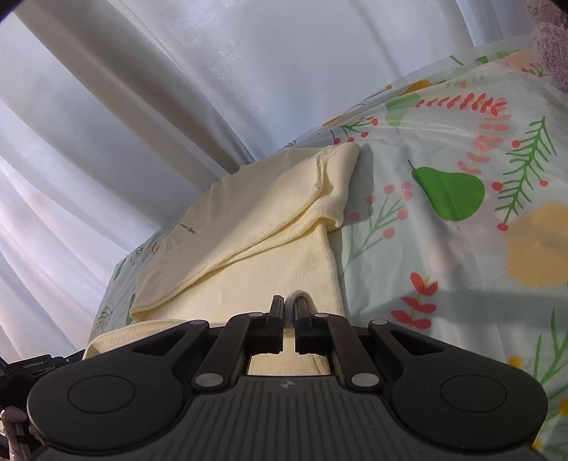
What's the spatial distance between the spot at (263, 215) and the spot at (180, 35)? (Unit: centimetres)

33.9

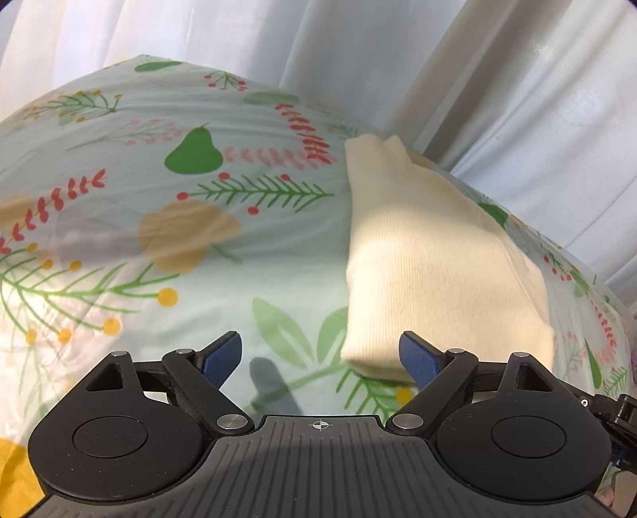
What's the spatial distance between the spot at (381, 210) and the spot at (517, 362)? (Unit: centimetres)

16.8

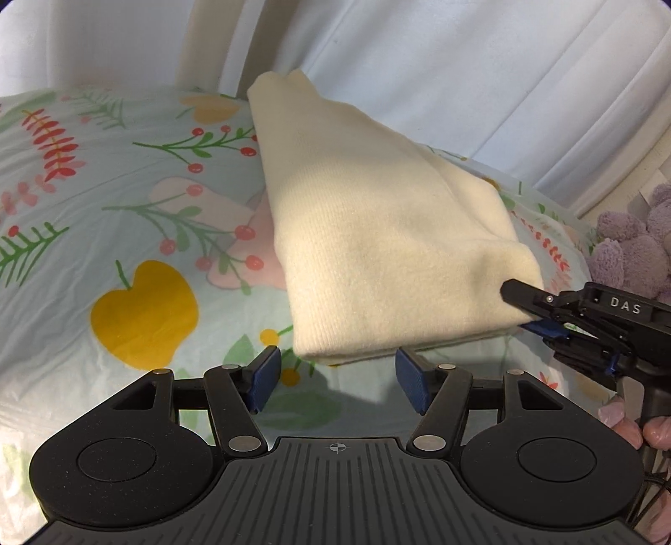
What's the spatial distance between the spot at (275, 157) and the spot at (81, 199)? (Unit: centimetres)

14.4

